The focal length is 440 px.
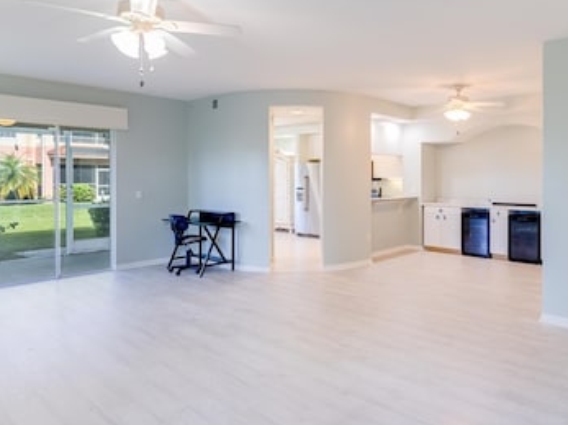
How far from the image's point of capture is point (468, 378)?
2.99 m

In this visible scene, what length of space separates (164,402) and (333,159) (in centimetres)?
419

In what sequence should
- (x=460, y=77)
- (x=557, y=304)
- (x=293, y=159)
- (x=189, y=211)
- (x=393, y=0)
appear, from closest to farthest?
1. (x=393, y=0)
2. (x=557, y=304)
3. (x=460, y=77)
4. (x=189, y=211)
5. (x=293, y=159)

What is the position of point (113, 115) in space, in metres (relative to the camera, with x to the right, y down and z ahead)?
(-2.42, -1.45, 6.58)

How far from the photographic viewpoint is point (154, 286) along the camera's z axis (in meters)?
5.91

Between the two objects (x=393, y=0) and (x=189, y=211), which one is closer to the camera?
(x=393, y=0)

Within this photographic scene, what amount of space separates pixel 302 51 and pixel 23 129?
4030mm

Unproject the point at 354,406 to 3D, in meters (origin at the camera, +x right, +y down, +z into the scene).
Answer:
(0.45, 1.15, 2.76)

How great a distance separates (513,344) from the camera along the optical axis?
3531mm

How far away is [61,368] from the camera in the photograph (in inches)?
139

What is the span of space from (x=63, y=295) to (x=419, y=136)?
609cm

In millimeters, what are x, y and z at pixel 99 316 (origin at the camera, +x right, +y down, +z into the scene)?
(-1783, 987, 4751)

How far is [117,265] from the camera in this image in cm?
698

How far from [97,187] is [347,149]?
372cm

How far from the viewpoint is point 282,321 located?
4.38 meters

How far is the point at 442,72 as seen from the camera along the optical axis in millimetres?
4929

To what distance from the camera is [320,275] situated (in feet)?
20.4

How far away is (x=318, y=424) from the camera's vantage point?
2604mm

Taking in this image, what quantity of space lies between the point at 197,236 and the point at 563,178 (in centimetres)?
512

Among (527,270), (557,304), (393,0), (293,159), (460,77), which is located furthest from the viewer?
(293,159)

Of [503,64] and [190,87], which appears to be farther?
[190,87]

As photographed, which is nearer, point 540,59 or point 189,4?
point 189,4

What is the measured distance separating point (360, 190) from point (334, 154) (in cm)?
76
